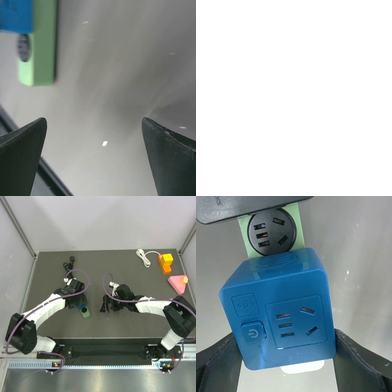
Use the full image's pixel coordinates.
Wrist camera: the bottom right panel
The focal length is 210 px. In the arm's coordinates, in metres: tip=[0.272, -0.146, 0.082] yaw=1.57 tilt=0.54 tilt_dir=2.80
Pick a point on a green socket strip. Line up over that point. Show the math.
Green socket strip: at (273, 232)
Going straight down, the gripper lands at: (287, 334)
Gap right in the image ~ -0.004 m
Gap up in the image ~ 0.068 m
Image right, in the arm's axes = (cos(yaw), sin(yaw)) = (cos(1.57), sin(1.57)) = (0.001, 1.000)
Image up, in the arm's axes = (-sin(yaw), cos(yaw)) = (-1.000, 0.001)
Move = gap right * image right + gap up * image up = -0.004 * (0.001, 1.000) + 0.068 * (-1.000, 0.001) = (-0.068, -0.004) m
New position = tip + move = (0.272, -0.146) + (-0.068, -0.004) = (0.204, -0.150) m
Length of the move = sqrt((-0.068)**2 + (-0.004)**2) = 0.068 m
Lined up before the move (within 0.02 m)? 0.068 >= 0.02, so no
